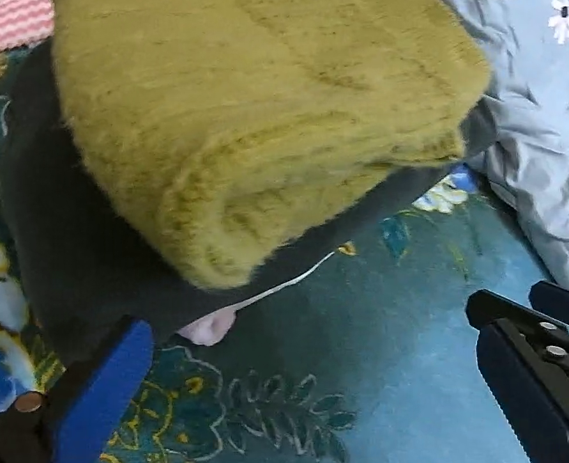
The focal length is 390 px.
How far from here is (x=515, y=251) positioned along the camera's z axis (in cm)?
43.3

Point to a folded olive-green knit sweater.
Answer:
(241, 86)

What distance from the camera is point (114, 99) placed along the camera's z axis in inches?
5.10

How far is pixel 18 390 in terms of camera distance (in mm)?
200

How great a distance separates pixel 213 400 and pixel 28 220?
0.164m

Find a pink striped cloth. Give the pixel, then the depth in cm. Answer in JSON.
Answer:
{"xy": [8, 3], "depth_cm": 30.9}

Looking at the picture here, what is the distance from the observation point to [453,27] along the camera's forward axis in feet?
0.827

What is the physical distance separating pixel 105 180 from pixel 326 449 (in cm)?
23.6

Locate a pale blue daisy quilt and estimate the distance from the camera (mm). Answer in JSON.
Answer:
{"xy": [529, 41], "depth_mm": 461}

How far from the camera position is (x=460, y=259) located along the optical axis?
1.284ft

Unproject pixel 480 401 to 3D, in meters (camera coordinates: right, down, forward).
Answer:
(0.178, 0.163, 0.310)

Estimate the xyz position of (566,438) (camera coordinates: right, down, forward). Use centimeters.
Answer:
(5.2, 4.1, 5.3)

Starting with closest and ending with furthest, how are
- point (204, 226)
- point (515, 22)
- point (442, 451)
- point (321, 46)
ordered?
point (204, 226) < point (321, 46) < point (442, 451) < point (515, 22)

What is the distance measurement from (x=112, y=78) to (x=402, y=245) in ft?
1.008

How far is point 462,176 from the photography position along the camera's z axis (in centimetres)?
46.8

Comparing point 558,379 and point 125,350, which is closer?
point 558,379

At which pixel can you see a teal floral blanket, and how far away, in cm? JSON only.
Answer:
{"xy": [305, 425], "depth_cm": 26.0}

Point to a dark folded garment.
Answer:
[82,240]

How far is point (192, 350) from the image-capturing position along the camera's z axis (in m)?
0.263

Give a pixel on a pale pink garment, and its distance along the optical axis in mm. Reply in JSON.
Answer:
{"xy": [212, 326], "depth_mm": 253}

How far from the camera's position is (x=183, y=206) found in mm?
113

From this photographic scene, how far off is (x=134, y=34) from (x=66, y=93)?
0.145ft

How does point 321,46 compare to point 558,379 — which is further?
point 321,46
